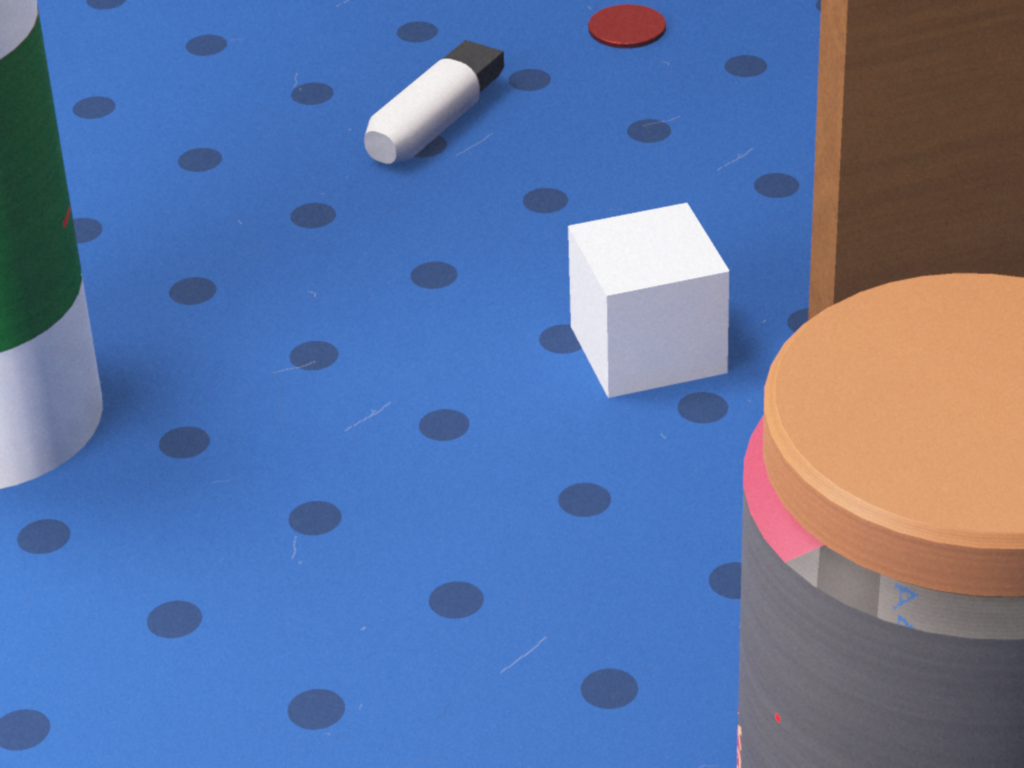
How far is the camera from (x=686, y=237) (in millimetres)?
673

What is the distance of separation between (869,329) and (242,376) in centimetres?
22.7

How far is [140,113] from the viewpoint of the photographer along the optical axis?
790 millimetres

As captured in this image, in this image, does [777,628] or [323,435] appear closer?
[777,628]

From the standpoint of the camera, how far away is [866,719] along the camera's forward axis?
0.487 m

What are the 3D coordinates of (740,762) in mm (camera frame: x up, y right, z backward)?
(-77, 47, -541)

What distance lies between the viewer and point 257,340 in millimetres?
698

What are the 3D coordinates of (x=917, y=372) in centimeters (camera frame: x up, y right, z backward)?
(0.2, 7.5, -49.4)

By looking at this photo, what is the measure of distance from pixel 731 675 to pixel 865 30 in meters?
0.147

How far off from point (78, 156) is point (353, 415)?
0.498ft

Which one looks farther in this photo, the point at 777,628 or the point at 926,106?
the point at 926,106

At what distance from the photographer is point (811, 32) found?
813 millimetres

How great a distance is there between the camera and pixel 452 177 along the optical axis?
757 mm

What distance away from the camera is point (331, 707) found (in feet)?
1.933

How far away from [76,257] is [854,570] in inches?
9.77

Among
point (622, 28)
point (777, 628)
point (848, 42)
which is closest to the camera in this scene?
point (777, 628)

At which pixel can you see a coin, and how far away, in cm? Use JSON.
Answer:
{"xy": [627, 26], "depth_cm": 81.6}

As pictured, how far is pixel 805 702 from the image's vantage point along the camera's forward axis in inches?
19.58
